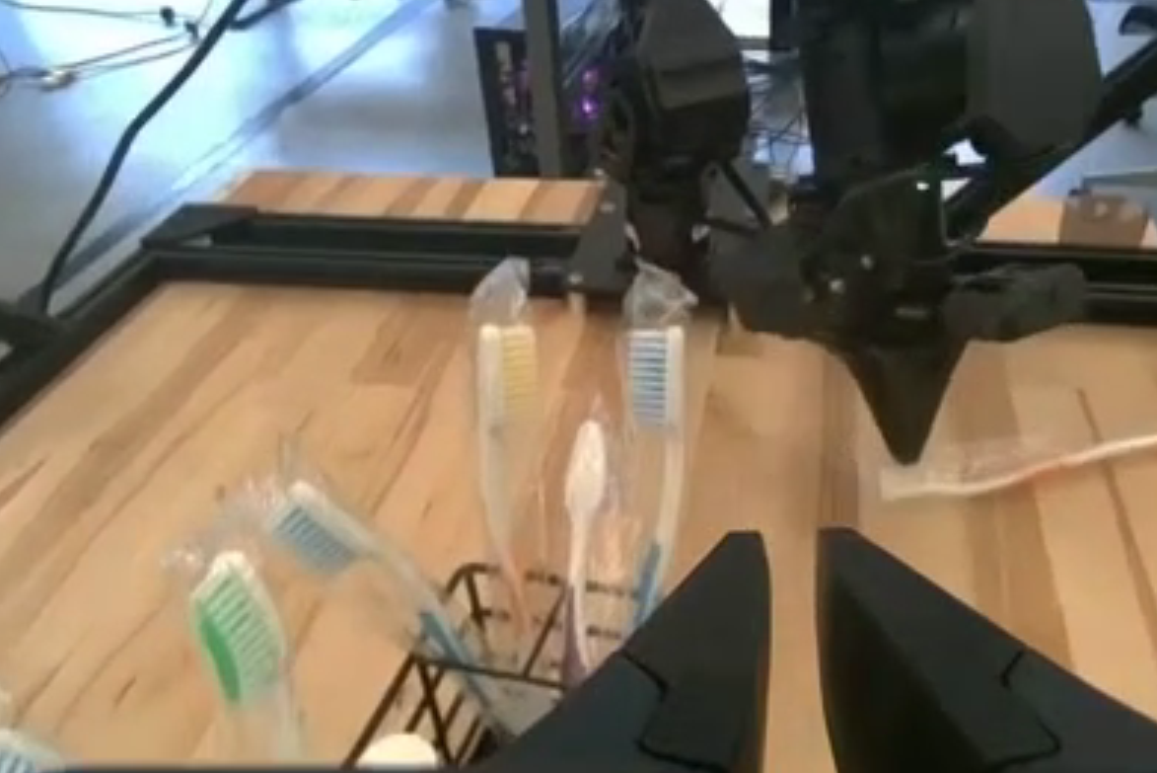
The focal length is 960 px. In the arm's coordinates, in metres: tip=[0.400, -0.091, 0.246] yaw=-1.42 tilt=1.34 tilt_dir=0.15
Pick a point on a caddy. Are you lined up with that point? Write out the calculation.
Caddy: pixel (454, 658)
Going straight down, the gripper lands: below the picture
Error right in the picture ≈ -0.087 m
Error up in the picture ≈ 0.117 m
Picture right, in the arm's axes = (cos(yaw), sin(yaw)) = (cos(-1.42), sin(-1.42)) = (0.150, -0.989)
Picture up, in the arm's axes = (-sin(yaw), cos(yaw)) = (0.989, 0.150)
Move = error right · picture right + error up · picture up = -0.087 · (0.150, -0.989) + 0.117 · (0.989, 0.150) = (0.103, 0.104) m
Goal = tip + move = (0.400, -0.091) + (0.103, 0.104) = (0.503, 0.013) m
Length of the move = √(0.103² + 0.104²) = 0.146 m
Lined up (within 0.02 m)? 0.146 ≥ 0.02, so no
